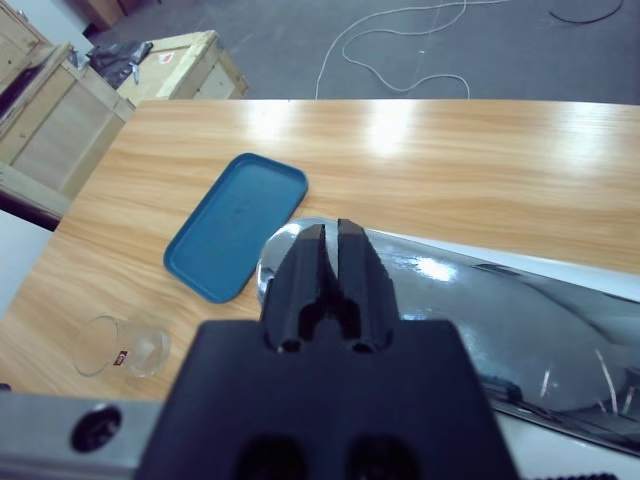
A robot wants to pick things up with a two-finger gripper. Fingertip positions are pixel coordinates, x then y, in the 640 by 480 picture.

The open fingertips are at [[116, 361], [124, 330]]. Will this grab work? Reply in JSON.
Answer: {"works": false, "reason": "too_narrow"}

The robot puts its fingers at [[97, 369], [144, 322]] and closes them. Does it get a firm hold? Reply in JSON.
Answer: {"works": false, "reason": "finger_hits_object"}

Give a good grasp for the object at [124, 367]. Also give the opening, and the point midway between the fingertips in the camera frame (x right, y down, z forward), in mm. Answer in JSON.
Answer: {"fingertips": [[109, 383], [126, 313]], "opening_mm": 90, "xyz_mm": [-277, 124, 390]}

